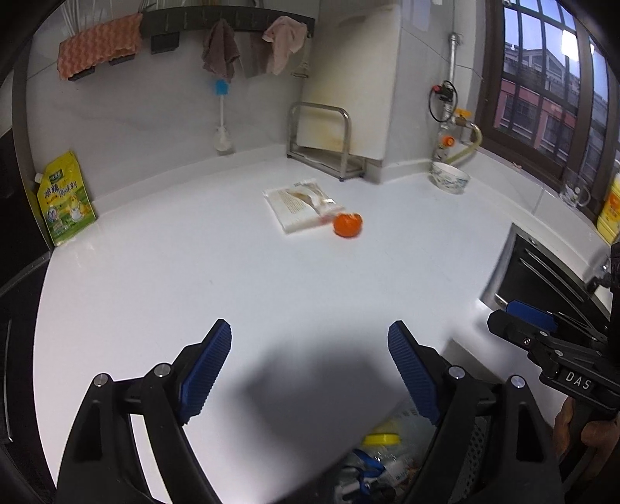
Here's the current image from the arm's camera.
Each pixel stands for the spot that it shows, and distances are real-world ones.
A straight line from pixel (289, 342) to pixel (316, 62) would be 62 cm long.
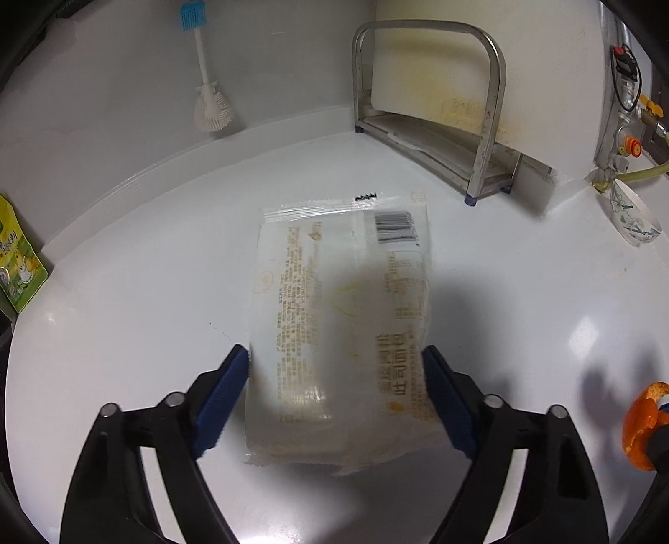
A straight line from pixel (126, 220) to pixel (158, 158) would be 9 cm long.
